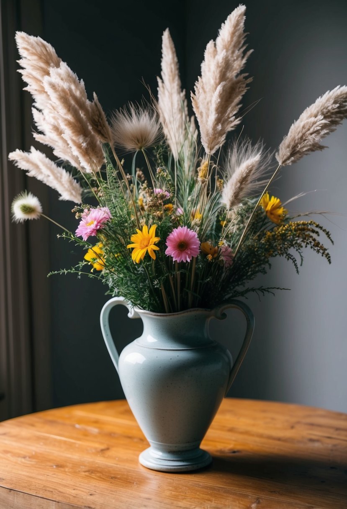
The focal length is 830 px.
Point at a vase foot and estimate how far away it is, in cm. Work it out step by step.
Position in the image: (175, 460)
Opposite edges: (139, 460), (212, 460)
Span in pixels = 212 - 139 = 73 px
Physical span ≈ 11.5 cm
Distance = focal length · physical span / span in pixels = 830 · 11.5 / 73 = 130.8 cm
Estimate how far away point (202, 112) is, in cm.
127.3
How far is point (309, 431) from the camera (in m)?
1.488
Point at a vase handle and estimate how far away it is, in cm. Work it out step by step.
Position in the image: (246, 338)
Opposite edges: (226, 395), (238, 300)
Span in pixels = √((238 - 226)² + (395 - 300)²) = 96 px
Physical span ≈ 15.2 cm
Distance = focal length · physical span / span in pixels = 830 · 15.2 / 96 = 131.4 cm
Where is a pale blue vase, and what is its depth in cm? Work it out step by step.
Position in the image: (175, 379)
Opposite edges: (173, 471), (176, 312)
Span in pixels = √((176 - 173)² + (471 - 312)²) = 159 px
Physical span ≈ 24.7 cm
Distance = focal length · physical span / span in pixels = 830 · 24.7 / 159 = 128.9 cm
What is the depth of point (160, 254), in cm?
127.7
